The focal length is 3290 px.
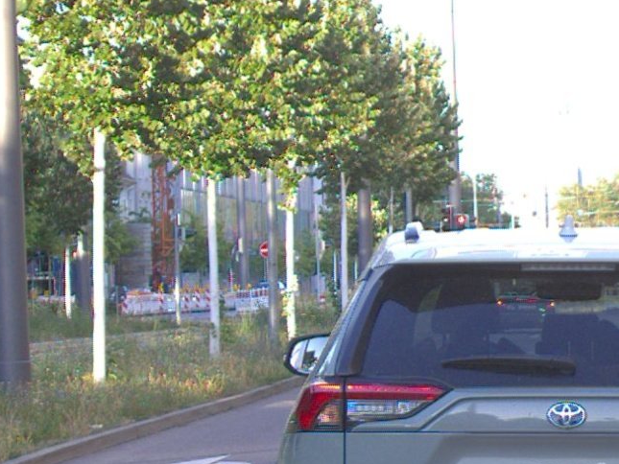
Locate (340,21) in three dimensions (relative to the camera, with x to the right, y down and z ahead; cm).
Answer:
(45, -302, 4758)

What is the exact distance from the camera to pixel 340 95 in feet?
157

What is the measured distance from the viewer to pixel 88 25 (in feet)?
122

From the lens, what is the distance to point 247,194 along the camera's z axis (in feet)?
156

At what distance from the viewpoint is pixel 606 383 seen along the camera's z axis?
954 cm

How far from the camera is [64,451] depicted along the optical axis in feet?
91.3

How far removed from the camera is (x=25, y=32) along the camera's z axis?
32.4 metres

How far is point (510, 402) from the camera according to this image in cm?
891

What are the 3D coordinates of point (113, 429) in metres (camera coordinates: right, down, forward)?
(-1.81, 1.81, 30.53)

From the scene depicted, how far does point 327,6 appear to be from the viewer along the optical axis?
47.1m

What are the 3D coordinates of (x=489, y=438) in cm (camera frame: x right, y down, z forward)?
(49, 56, 890)

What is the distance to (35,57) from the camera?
3237cm
